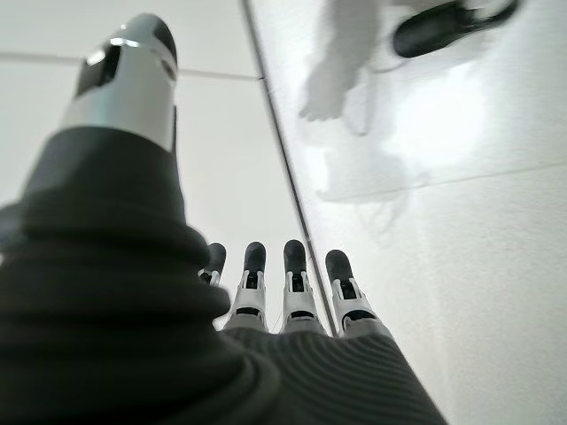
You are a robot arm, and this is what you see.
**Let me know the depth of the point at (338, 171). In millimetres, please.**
About 624 millimetres from the camera.

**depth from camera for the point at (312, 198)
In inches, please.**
26.6 inches.

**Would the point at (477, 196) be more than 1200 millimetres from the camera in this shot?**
no

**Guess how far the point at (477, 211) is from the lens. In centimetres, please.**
Depth: 51.2 centimetres.

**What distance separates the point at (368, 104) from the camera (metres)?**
Its depth is about 0.554 metres.

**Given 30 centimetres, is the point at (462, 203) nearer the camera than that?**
no

